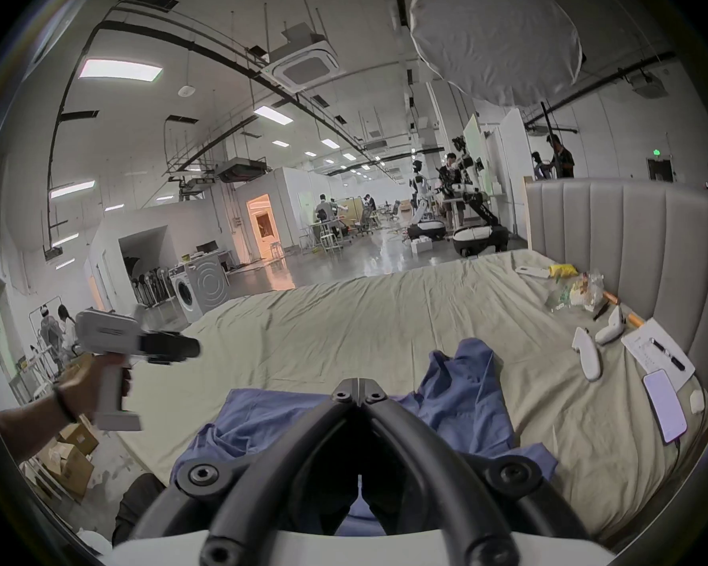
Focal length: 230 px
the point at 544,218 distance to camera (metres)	0.728
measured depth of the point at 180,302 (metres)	2.521
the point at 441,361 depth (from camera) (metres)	0.427
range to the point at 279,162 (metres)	6.983
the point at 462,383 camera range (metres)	0.356
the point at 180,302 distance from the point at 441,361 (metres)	3.324
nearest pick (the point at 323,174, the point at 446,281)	point at 446,281
